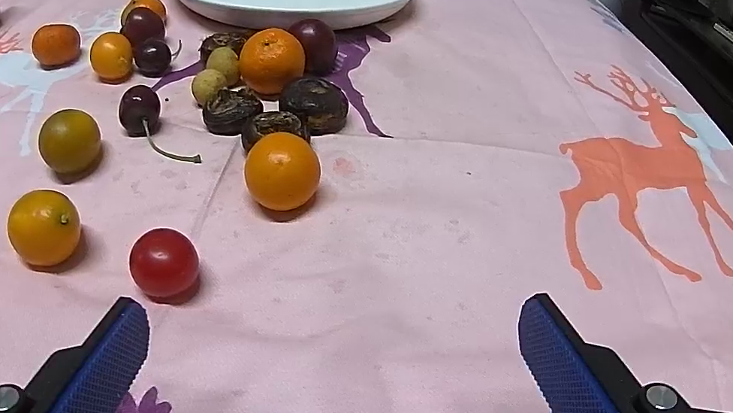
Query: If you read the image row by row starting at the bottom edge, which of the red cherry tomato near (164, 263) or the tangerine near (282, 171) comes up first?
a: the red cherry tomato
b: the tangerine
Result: a
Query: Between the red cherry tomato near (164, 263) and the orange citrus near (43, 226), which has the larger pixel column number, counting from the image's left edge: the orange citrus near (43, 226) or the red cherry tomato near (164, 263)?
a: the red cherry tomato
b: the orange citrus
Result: a
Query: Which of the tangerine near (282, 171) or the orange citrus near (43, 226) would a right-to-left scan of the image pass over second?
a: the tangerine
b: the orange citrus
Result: b
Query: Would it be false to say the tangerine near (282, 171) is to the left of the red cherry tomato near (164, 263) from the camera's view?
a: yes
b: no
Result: a
